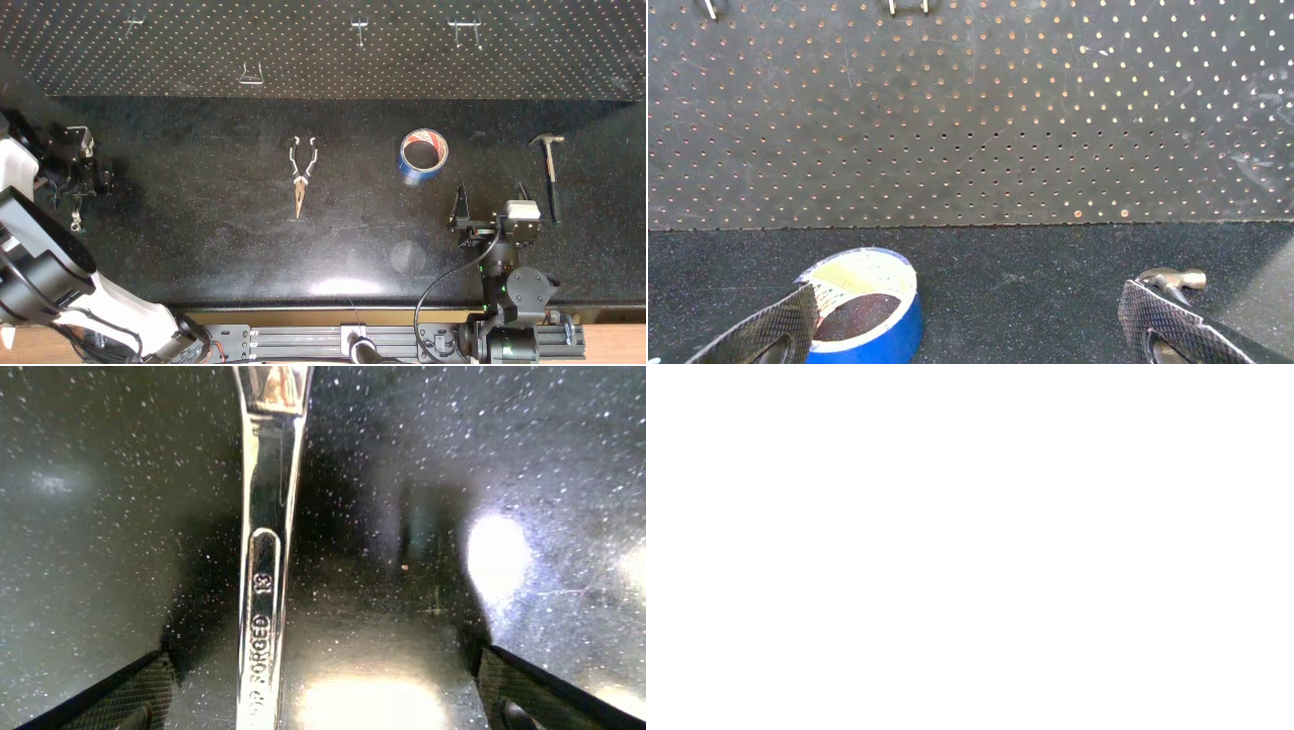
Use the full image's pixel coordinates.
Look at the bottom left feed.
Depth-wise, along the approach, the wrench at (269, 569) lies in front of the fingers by 0.6cm.
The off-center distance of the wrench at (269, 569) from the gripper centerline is 1.3cm to the left.
